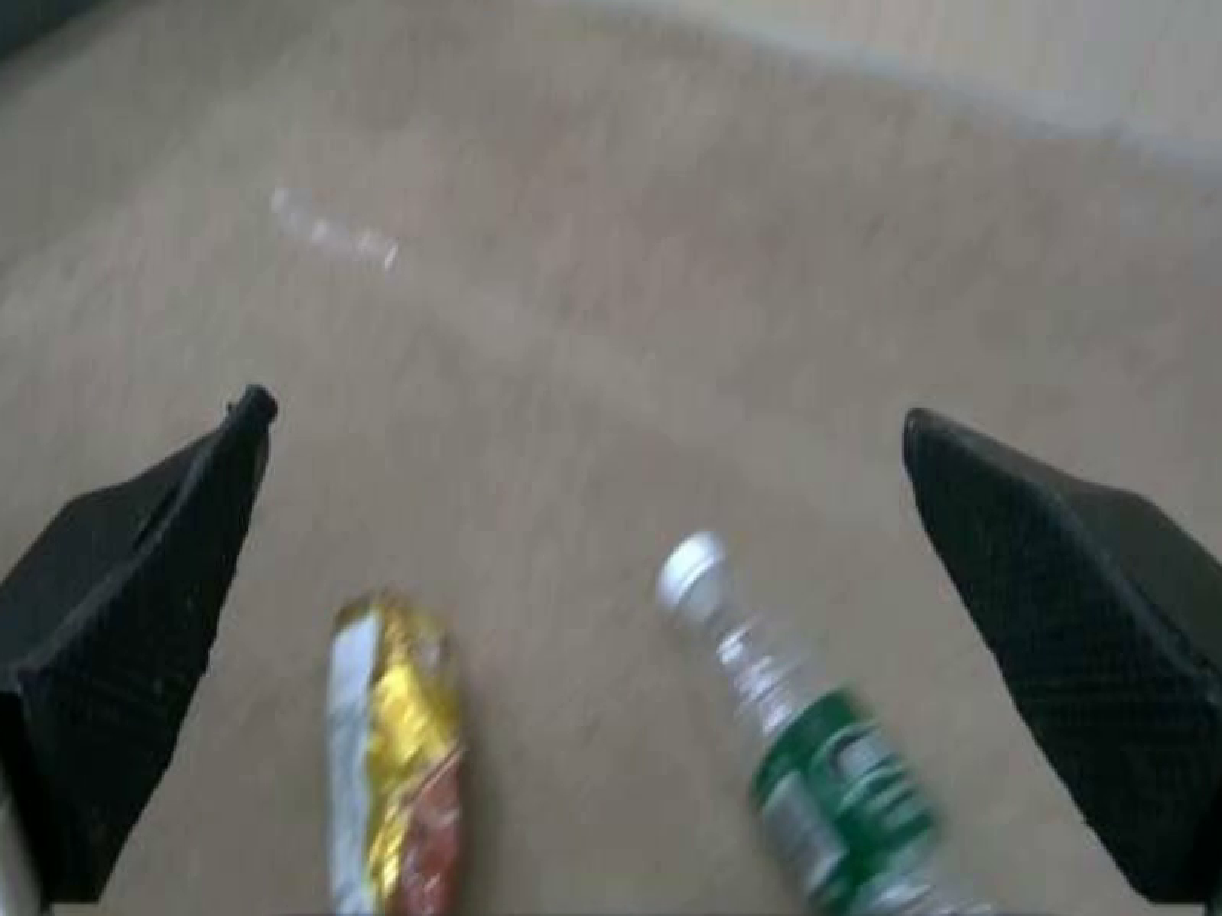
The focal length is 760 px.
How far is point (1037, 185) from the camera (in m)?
0.554
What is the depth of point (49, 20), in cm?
76.9
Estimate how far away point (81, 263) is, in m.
0.553
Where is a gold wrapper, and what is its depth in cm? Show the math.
Location: (407, 745)
Edges: (354, 755), (461, 755)
Size in pixels = 461 − 354 = 107 px
Real size ≈ 4.5 cm
Depth = focal length × real size ÷ size in pixels = 760 × 4.5 ÷ 107 = 32.0 cm
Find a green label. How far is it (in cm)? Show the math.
Location: (840, 802)
Edges: (778, 848), (899, 759)
Size in pixels = √((899 − 778)² + (848 − 759)²) = 150 px
Real size ≈ 5.6 cm
Depth = focal length × real size ÷ size in pixels = 760 × 5.6 ÷ 150 = 28.4 cm
